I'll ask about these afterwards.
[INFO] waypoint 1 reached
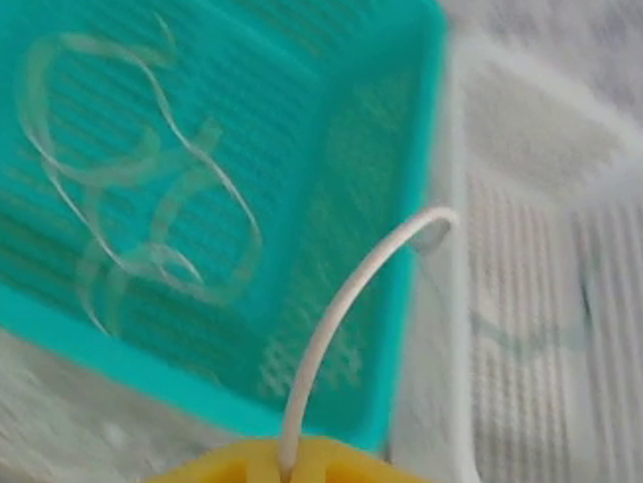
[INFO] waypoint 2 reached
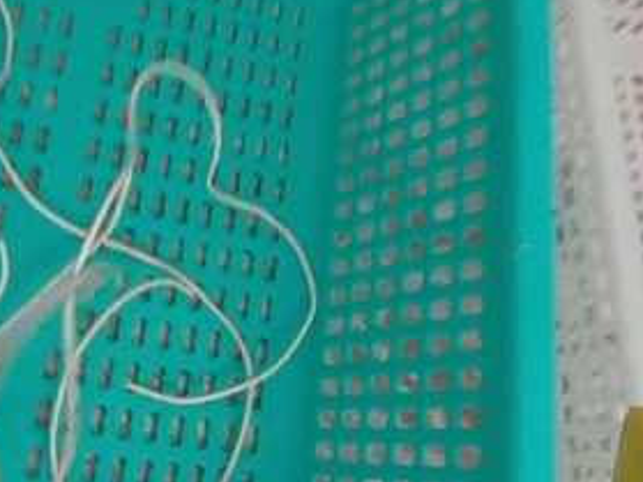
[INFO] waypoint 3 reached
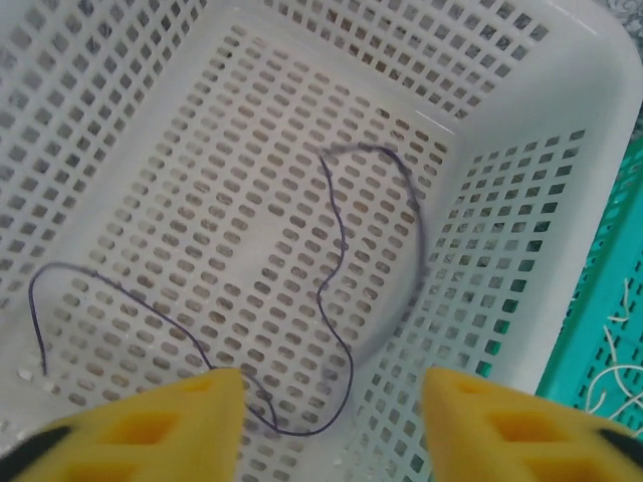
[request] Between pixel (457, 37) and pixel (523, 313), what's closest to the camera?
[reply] pixel (523, 313)
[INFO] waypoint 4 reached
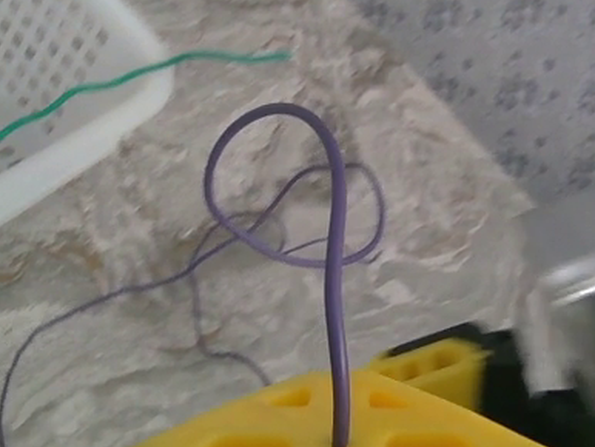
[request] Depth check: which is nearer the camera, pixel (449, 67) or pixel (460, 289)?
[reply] pixel (460, 289)
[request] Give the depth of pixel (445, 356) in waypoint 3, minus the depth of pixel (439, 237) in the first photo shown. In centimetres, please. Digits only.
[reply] -30.5
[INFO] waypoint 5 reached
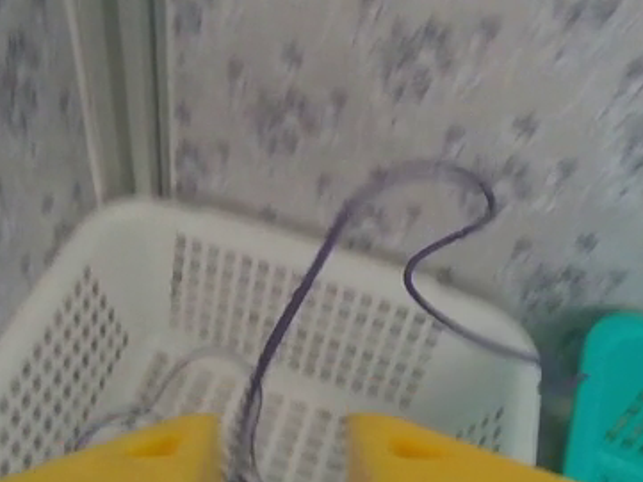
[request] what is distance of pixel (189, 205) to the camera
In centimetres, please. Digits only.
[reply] 45.1
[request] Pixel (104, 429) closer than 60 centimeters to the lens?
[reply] Yes.
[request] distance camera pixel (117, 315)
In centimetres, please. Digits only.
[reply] 43.1
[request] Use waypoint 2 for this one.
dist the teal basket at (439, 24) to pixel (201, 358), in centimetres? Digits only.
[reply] 14.3
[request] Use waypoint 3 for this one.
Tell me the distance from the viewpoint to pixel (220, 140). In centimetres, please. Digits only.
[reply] 25.1
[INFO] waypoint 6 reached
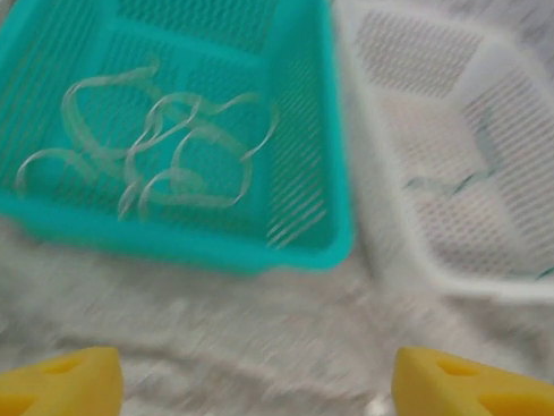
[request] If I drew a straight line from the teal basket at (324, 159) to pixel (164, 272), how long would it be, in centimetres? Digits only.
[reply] 15.7
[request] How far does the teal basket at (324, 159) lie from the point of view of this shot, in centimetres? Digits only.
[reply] 34.9
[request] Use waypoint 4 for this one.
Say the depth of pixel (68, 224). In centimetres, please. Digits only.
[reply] 35.3
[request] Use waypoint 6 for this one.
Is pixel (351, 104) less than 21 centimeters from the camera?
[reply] No.
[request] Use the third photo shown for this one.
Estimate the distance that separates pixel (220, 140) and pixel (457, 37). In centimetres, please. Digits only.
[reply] 15.4
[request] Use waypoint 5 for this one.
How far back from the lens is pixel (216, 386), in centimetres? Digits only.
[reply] 45.2
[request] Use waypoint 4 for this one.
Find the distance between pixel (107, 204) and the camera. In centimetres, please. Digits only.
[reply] 37.1
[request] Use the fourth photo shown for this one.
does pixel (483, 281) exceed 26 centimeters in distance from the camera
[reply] Yes.
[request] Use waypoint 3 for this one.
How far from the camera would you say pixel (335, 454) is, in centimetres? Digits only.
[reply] 25.0
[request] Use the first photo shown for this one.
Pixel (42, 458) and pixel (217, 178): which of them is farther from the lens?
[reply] pixel (217, 178)
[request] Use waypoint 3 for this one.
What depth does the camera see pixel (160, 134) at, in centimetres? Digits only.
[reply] 24.4
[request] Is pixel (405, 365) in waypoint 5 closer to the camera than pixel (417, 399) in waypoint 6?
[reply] No.
